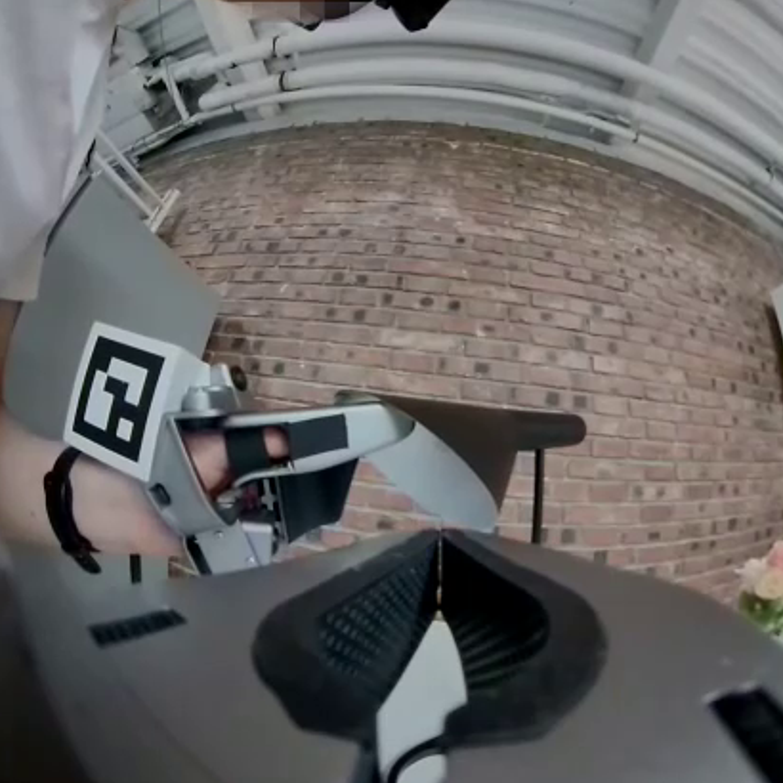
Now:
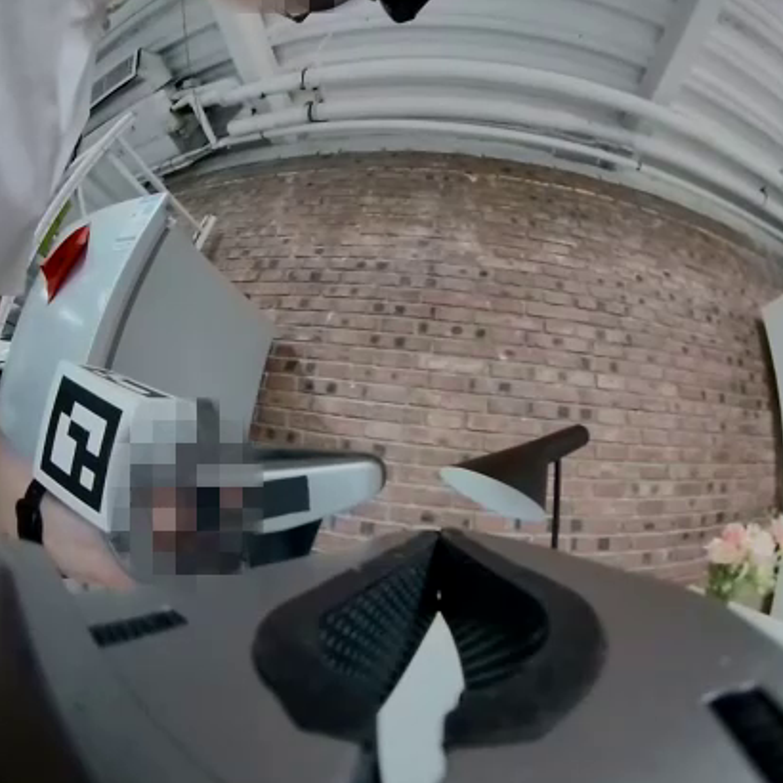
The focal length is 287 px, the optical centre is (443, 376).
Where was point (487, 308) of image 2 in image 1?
[464, 277]
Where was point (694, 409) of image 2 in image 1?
[703, 399]
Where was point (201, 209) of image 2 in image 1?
[169, 186]
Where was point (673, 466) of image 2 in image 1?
[681, 465]
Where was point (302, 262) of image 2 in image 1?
[261, 233]
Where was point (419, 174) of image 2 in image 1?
[395, 142]
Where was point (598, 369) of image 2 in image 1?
[594, 350]
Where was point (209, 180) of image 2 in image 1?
[181, 158]
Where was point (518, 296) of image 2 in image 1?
[500, 266]
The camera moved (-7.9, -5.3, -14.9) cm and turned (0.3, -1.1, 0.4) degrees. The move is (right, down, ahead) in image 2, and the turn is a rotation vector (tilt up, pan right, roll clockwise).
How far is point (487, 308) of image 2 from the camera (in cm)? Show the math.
Match in image 1: (464, 277)
Lens distortion: small
Without the rotation = (464, 277) rotated by (-0.3, 1.1, -0.4) degrees = (469, 278)
Shift in y = 278 − 308 = -30 px
Pixels from centre = 278 − 376 = -98 px
Depth = (focal length × move down − pixels from centre × move ahead) / shift = (287 × (-5.3) − (-98) × (-14.9)) / (-30) = (-1521.1 − 1460.2) / (-30) = -2981.3 / (-30) = 99.4 cm
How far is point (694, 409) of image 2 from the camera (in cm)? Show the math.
Match in image 1: (703, 399)
Lens distortion: too large to triangulate
Depth ≈ 90.2 cm
